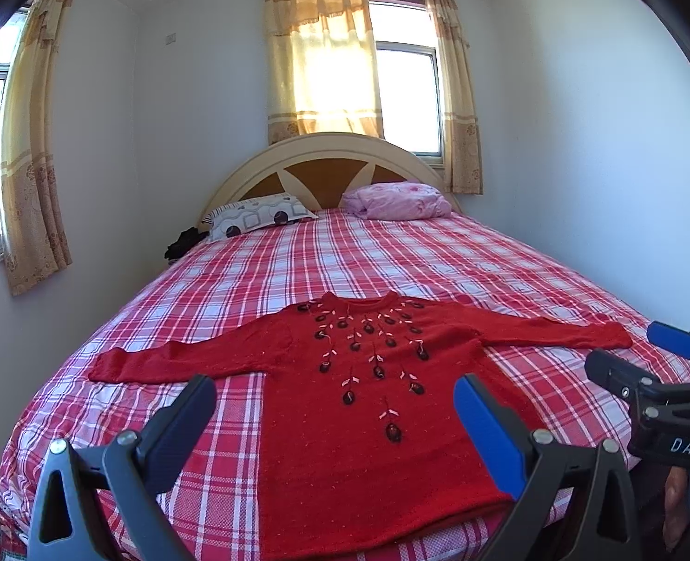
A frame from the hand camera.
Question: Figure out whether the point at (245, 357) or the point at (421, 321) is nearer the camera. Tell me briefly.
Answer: Looks like the point at (245, 357).

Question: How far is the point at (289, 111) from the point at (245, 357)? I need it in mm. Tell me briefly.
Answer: The distance is about 1761 millimeters.

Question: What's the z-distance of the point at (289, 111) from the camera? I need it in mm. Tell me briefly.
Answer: About 1658 millimeters from the camera.

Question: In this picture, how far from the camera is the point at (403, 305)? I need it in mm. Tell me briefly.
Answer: About 618 millimeters from the camera.

